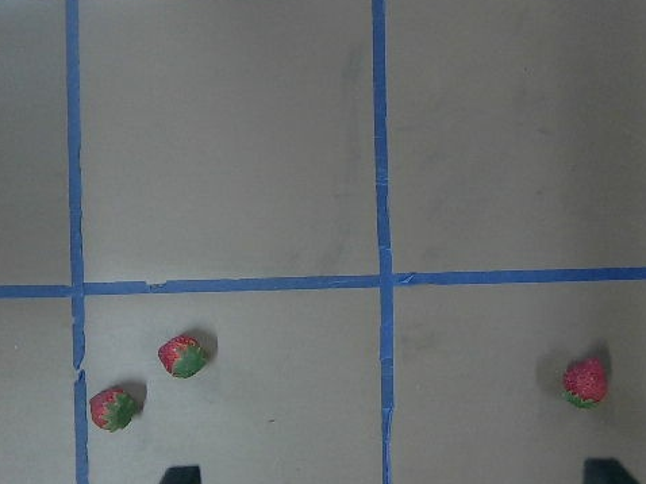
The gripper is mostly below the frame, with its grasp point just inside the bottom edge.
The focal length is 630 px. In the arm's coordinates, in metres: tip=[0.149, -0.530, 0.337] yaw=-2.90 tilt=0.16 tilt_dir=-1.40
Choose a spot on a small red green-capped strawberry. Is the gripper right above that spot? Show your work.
Small red green-capped strawberry: pixel (181, 354)
Where the gripper would land: (358, 347)
Error right in the image ≈ -0.132 m
Error up in the image ≈ 0.001 m
Image right, in the arm's axes = (cos(yaw), sin(yaw)) = (cos(-2.90), sin(-2.90)) = (-0.971, -0.239)
Image up, in the arm's axes = (-sin(yaw), cos(yaw)) = (0.239, -0.971)
Move = error right * image right + error up * image up = -0.132 * (-0.971, -0.239) + 0.001 * (0.239, -0.971) = (0.128, 0.031) m
Goal = tip + move = (0.149, -0.530) + (0.128, 0.031) = (0.277, -0.499) m
Length of the move = sqrt(0.128^2 + 0.031^2) = 0.132 m
Lined up (within 0.02 m)? 0.132 >= 0.02, so no
